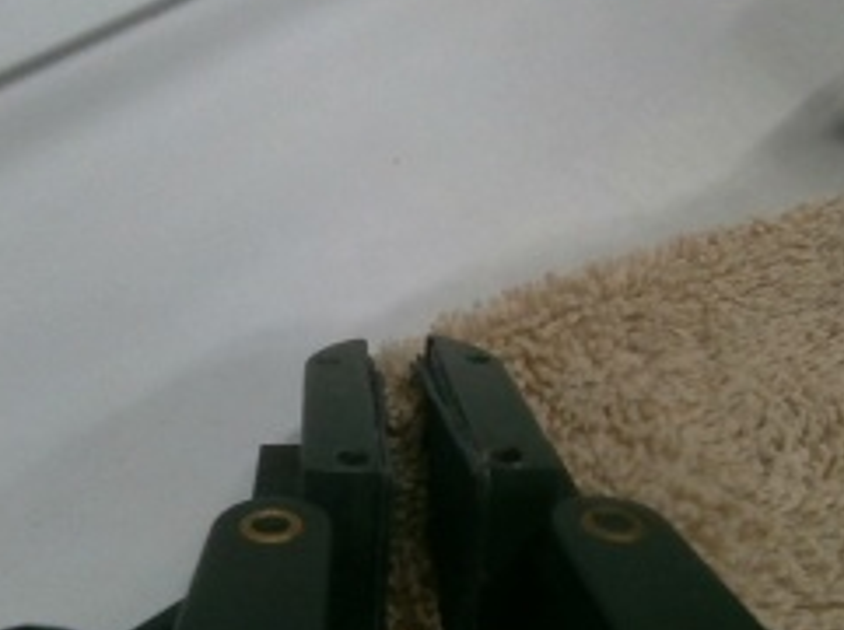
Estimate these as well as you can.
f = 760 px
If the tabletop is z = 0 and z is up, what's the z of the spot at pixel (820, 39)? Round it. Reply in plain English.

The spot at pixel (820, 39) is 0 cm above the tabletop.

